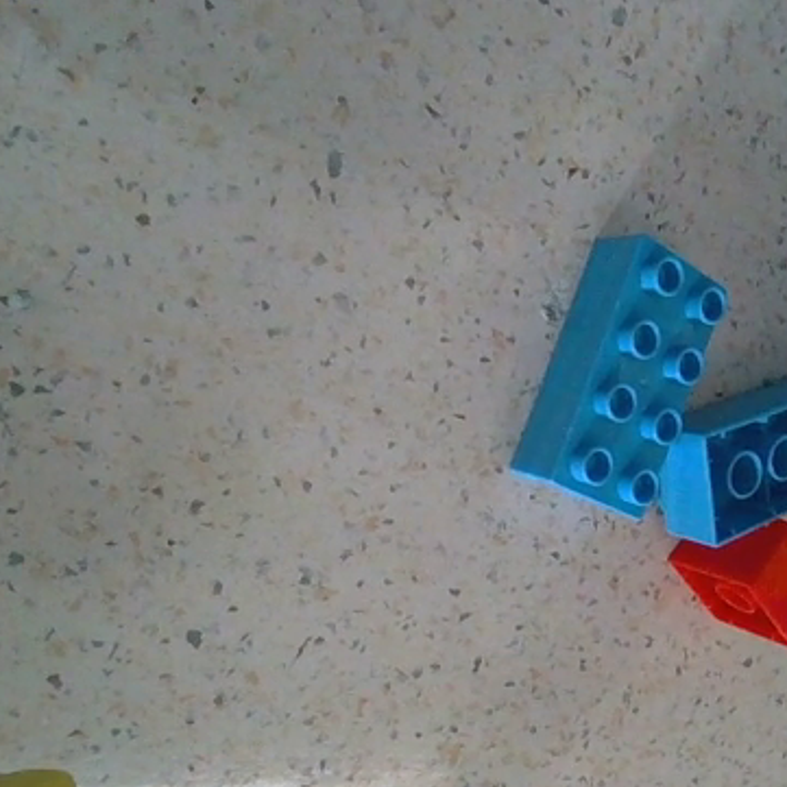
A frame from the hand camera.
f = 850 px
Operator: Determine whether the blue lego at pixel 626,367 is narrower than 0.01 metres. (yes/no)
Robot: No.
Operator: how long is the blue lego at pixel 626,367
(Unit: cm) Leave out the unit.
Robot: 6.1
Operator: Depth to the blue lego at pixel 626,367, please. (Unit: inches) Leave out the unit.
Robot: 8.0
